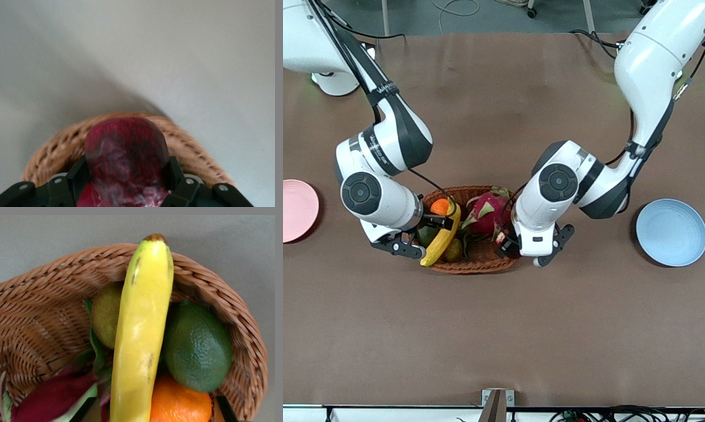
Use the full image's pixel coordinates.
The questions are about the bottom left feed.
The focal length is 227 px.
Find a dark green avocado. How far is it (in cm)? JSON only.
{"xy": [197, 345], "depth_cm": 19.2}
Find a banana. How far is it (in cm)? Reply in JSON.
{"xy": [139, 349], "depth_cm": 17.8}
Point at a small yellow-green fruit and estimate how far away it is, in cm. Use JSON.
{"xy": [105, 313], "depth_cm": 20.7}
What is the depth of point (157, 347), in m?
0.187
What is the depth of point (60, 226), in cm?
24.1
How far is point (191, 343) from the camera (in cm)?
19.2
